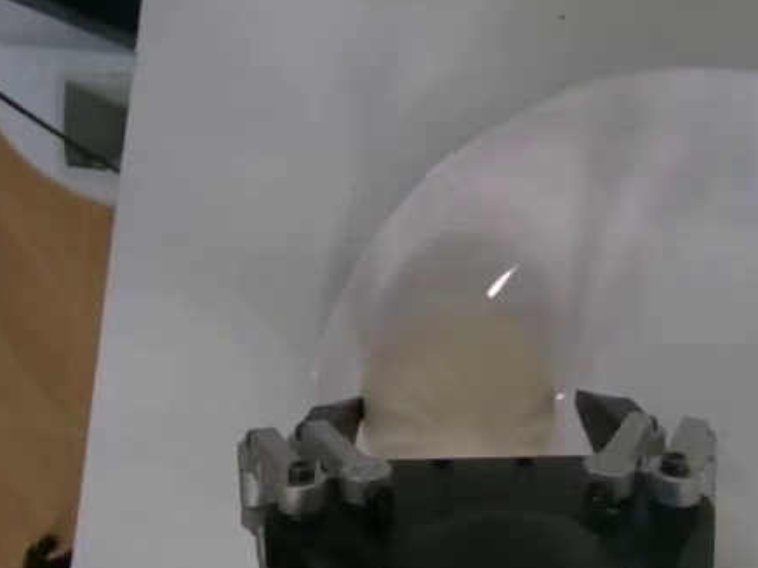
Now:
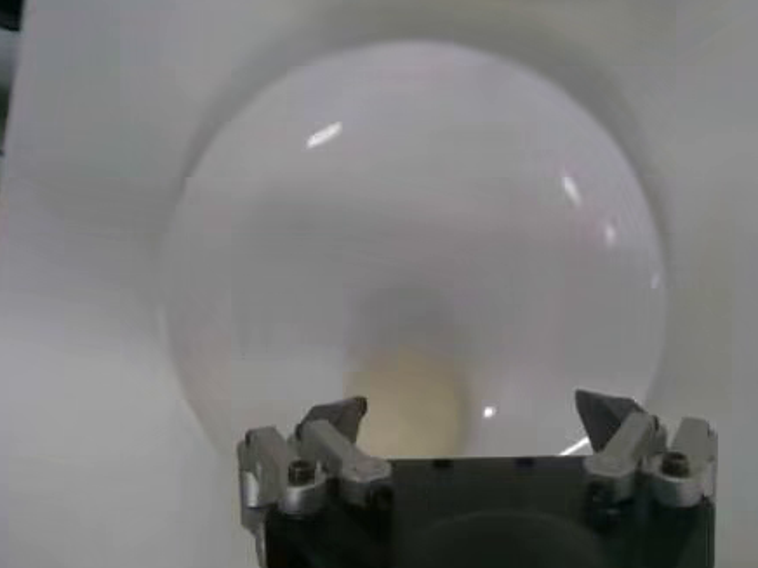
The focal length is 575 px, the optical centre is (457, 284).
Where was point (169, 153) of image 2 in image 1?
[314, 236]
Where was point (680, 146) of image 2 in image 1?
out of view
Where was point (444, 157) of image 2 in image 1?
[713, 236]
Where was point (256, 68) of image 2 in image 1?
[430, 110]
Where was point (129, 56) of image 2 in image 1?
[262, 103]
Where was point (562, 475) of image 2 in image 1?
on the gripper
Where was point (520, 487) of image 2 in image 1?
on the gripper
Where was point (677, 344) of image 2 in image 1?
out of view
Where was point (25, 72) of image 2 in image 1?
[138, 132]
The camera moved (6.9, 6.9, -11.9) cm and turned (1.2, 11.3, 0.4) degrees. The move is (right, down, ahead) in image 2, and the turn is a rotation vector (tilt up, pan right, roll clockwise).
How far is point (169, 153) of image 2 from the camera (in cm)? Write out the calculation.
In image 1: (314, 236)
Lens distortion: small
With the camera's turn undone = (314, 236) rotated by (-1.2, -11.3, -0.4) degrees = (186, 247)
Disparity in y = 247 - 153 = 94 px
Pixels from centre = 247 - 284 = -37 px
Depth = (focal length × move down - pixels from centre × move ahead) / disparity = (575 × 6.9 - (-37) × (-11.9)) / 94 = (3967.5 - 440.3) / 94 = 3527.2 / 94 = 37.5 cm
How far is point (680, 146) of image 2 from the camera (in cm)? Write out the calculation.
In image 1: out of view, so can't triangulate
Depth by eye ≈ 40.6 cm
